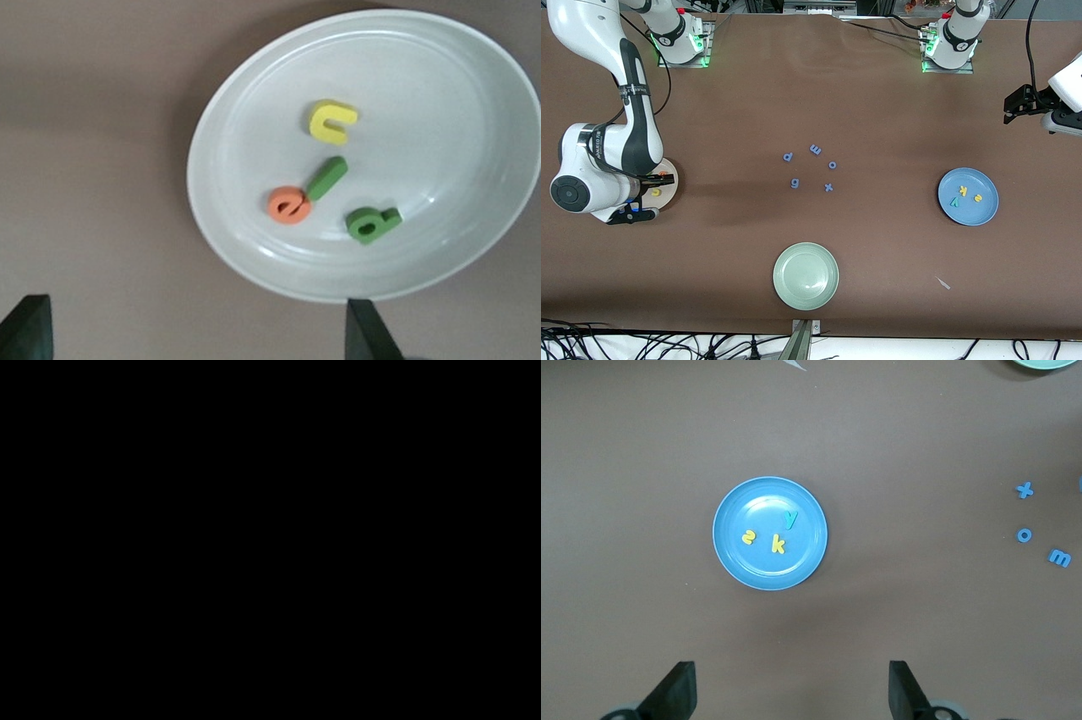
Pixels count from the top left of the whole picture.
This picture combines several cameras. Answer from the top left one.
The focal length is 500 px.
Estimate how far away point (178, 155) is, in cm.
30.1
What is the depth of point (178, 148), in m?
0.299
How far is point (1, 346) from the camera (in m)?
0.119
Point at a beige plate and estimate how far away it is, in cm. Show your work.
Pixel: (452, 94)
Endpoints: (198, 223), (534, 89)
Apparent span = sqrt((534 - 198)^2 + (223 - 89)^2) = 362 px
True span ≈ 19.6 cm
Depth = focal length * true span / apparent span = 500 * 19.6 / 362 = 27.1 cm
